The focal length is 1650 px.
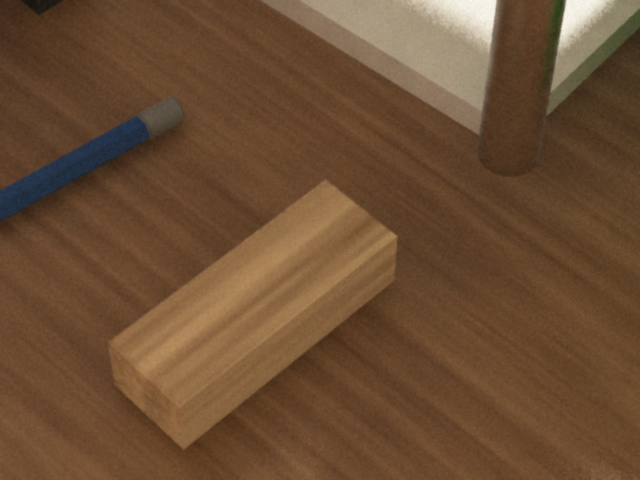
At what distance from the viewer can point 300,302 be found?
1.392 feet

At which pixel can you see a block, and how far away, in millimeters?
(252, 312), 422 millimeters

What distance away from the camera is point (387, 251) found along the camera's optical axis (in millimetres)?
440

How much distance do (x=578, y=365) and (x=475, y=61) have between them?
0.105 metres

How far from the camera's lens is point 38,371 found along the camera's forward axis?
43.7 cm

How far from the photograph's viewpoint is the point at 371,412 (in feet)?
1.410

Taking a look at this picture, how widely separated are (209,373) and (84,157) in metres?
0.093

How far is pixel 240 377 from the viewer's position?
42.1cm

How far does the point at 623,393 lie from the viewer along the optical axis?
1.425ft

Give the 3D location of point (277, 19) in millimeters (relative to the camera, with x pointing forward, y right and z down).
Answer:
(519, -13, -69)

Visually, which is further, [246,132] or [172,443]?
[246,132]

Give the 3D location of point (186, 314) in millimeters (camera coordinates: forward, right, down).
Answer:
(422, -34, 19)

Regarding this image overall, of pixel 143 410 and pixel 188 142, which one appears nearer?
pixel 143 410

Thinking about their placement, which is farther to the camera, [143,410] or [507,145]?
[507,145]

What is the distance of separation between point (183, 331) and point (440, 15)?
145mm

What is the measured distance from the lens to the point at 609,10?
0.508m

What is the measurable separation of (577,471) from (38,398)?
0.462 feet

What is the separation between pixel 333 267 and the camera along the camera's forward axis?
16.99 inches
